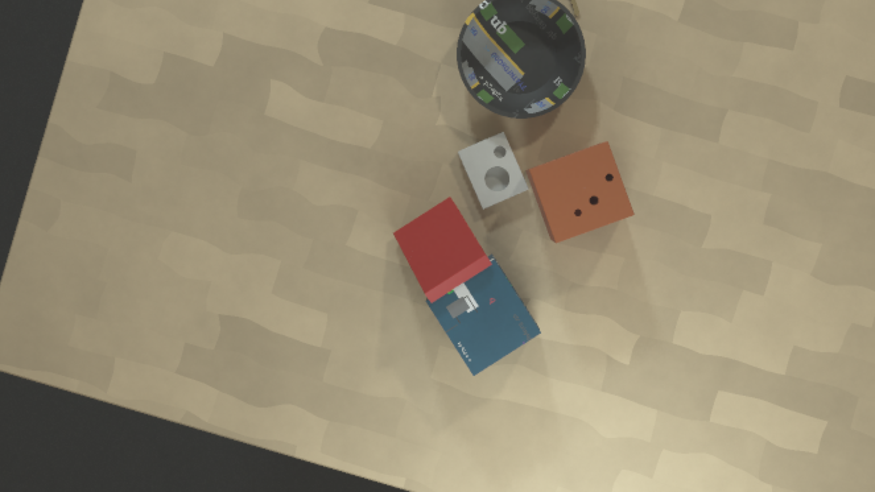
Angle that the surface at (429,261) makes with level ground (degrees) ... 48
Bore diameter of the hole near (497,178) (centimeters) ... 2.5
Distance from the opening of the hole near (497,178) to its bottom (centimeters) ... 1.2
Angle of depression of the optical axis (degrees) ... 86
